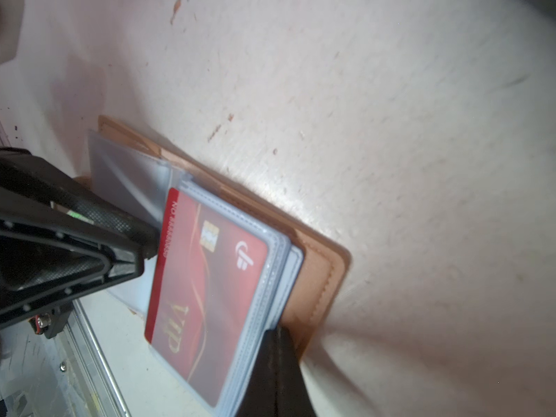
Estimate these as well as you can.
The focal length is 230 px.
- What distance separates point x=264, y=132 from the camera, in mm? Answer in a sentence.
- The distance from the camera to point x=264, y=132 is 89 millimeters.
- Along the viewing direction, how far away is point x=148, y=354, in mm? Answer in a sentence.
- Measured from the camera, point x=148, y=354 is 160 millimeters away.
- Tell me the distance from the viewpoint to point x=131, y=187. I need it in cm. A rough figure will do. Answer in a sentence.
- The range from the camera to point x=131, y=187 is 13 centimeters.
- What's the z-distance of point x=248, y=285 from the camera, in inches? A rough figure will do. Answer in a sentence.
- Seen from the camera, point x=248, y=285 lies at a depth of 4 inches.
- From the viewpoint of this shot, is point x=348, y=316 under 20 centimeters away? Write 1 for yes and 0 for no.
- 1
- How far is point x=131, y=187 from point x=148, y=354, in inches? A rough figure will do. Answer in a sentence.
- A straight line from point x=131, y=187 to point x=148, y=354 would be 4 inches long.
